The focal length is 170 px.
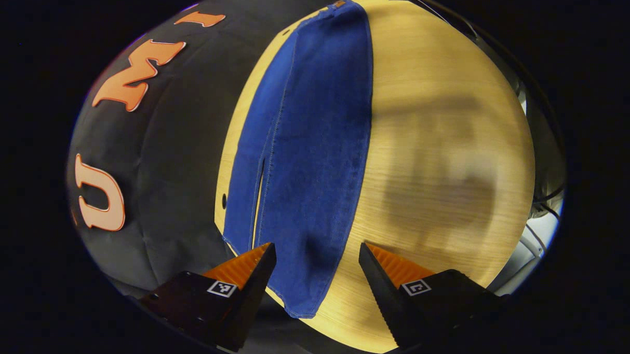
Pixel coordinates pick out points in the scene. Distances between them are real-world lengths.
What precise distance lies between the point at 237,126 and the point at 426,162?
0.57 m

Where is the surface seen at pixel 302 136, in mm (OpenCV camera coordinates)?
(-19, -70, 244)

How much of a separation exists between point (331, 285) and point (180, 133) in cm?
66.6

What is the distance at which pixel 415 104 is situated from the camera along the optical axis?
0.14 meters

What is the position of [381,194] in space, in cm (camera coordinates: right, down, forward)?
(6.7, 2.0, 15.6)

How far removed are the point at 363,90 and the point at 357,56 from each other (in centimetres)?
9.0

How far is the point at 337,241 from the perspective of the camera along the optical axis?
18.2cm

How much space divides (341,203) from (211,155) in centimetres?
59.6

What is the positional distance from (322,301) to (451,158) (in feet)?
0.88

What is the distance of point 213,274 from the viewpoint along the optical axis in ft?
0.25

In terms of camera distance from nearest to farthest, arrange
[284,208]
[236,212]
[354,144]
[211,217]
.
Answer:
[354,144], [284,208], [236,212], [211,217]

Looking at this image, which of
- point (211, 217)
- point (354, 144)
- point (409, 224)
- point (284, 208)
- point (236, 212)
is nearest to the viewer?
point (409, 224)

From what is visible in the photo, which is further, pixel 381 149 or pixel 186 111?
pixel 186 111

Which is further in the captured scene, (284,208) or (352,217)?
(284,208)

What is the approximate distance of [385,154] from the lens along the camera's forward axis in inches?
6.23

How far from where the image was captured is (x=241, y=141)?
43.2cm

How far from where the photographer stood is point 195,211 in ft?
1.75

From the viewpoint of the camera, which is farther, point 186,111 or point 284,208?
point 186,111

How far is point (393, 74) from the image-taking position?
152 millimetres

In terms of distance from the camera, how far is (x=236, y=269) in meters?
0.09

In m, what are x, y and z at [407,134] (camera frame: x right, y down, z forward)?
(0.093, -0.048, 0.142)

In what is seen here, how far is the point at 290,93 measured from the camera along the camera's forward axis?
0.943 ft

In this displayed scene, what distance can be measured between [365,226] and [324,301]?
0.515 feet
